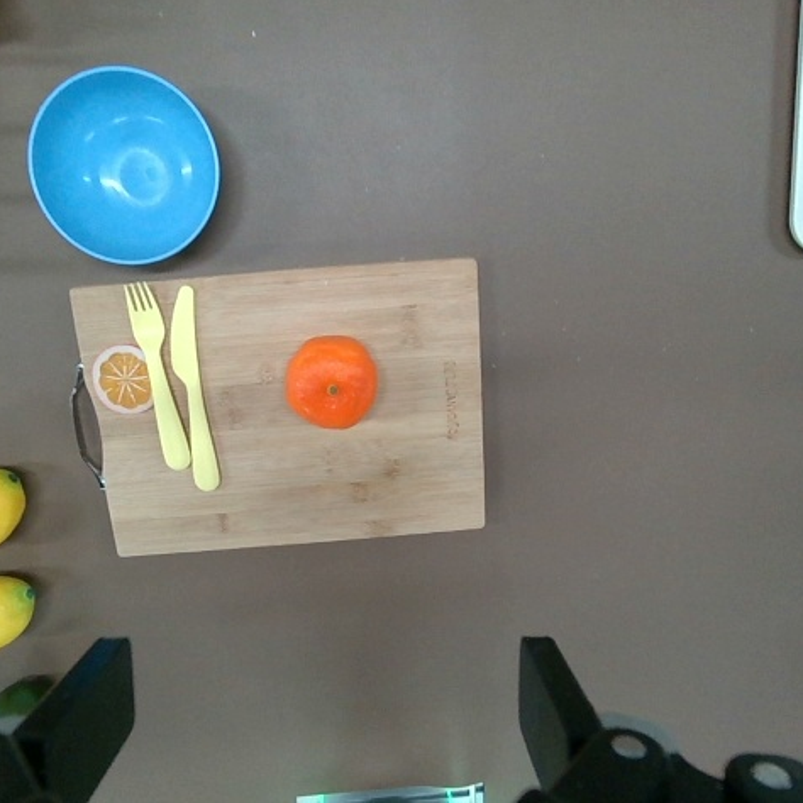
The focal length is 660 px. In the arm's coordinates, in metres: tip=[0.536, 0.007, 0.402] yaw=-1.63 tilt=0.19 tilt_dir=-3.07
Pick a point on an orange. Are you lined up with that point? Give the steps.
Orange: at (332, 378)
Spot straight below the gripper: (343, 362)
Offset right in the picture ~ -0.008 m
Offset up in the picture ~ -0.012 m
Picture right, in the arm's axes = (cos(yaw), sin(yaw)) = (cos(-1.63), sin(-1.63)) = (-0.059, -0.998)
Picture up, in the arm's axes = (-sin(yaw), cos(yaw)) = (0.998, -0.059)
Move = offset right * picture right + offset up * picture up = -0.008 * (-0.059, -0.998) + (-0.012) * (0.998, -0.059) = (-0.012, 0.009) m
Target = tip + move = (0.536, 0.007) + (-0.012, 0.009) = (0.524, 0.016) m
Length of the move = sqrt((-0.012)**2 + 0.009**2) = 0.015 m
Lined up (within 0.02 m)? 0.015 < 0.02, so yes
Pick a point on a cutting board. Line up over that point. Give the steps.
Cutting board: at (400, 473)
Spot straight below the gripper: (343, 362)
Offset right in the picture ~ 0.046 m
Offset up in the picture ~ -0.111 m
Picture right, in the arm's axes = (cos(yaw), sin(yaw)) = (cos(-1.63), sin(-1.63)) = (-0.059, -0.998)
Picture up, in the arm's axes = (-sin(yaw), cos(yaw)) = (0.998, -0.059)
Move = offset right * picture right + offset up * picture up = 0.046 * (-0.059, -0.998) + (-0.111) * (0.998, -0.059) = (-0.113, -0.039) m
Target = tip + move = (0.536, 0.007) + (-0.113, -0.039) = (0.423, -0.032) m
Length of the move = sqrt((-0.113)**2 + (-0.039)**2) = 0.120 m
Already lined up (within 0.02 m)? 0.120 >= 0.02, so no
